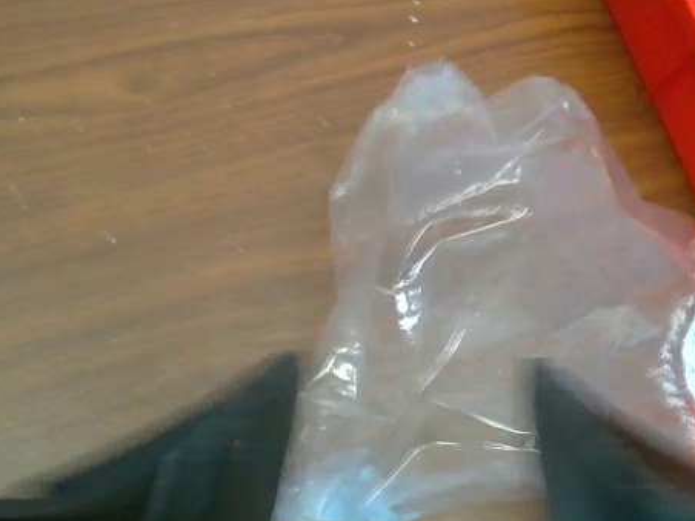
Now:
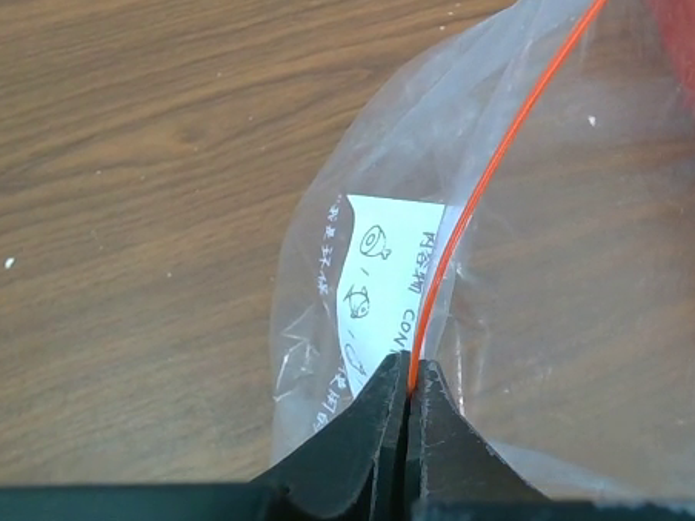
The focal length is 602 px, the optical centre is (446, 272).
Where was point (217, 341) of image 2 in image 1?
[174, 319]
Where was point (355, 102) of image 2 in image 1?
[329, 67]
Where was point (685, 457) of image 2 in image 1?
[673, 435]
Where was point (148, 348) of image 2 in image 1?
[86, 326]
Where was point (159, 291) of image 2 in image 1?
[100, 259]
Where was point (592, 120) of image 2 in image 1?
[566, 105]
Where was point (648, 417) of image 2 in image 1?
[637, 396]
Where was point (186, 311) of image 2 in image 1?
[135, 283]
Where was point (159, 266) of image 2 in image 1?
[100, 231]
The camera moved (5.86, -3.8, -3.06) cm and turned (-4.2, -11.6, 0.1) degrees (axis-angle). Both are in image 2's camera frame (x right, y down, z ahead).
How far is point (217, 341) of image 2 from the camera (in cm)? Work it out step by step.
Same point in image 1: (174, 319)
Lens distortion: small
With the camera's turn undone = (174, 319) rotated by (4.2, 11.6, -0.1) degrees = (311, 273)
Disparity in x = 311 - 217 = 94 px
Pixels from centre = 311 - 446 = -135 px
Depth = (focal length × move right - pixels from centre × move ahead) / disparity = (602 × 5.86 - (-135) × (-3.06)) / 94 = (3527.72 - 413.1) / 94 = 3114.62 / 94 = 33.1 cm
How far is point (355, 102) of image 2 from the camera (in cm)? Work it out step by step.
Same point in image 1: (329, 67)
Lens distortion: small
With the camera's turn undone = (329, 67) rotated by (4.2, 11.6, -0.1) degrees = (450, 21)
Disparity in x = 450 - 355 = 95 px
Pixels from centre = 450 - 446 = 4 px
Depth = (focal length × move right - pixels from centre × move ahead) / disparity = (602 × 5.86 - 4 × (-3.06)) / 95 = (3527.72 - (-12.24)) / 95 = 3539.96 / 95 = 37.3 cm
